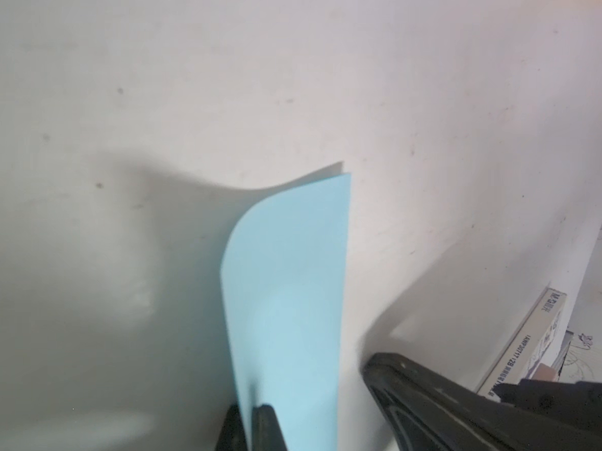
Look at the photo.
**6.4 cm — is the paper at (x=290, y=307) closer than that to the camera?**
no

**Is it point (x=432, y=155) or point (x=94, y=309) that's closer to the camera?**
point (x=94, y=309)

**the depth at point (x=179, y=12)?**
5.5 cm

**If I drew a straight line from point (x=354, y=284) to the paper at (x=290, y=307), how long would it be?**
3.0 cm

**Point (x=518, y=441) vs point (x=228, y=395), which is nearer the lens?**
point (x=228, y=395)

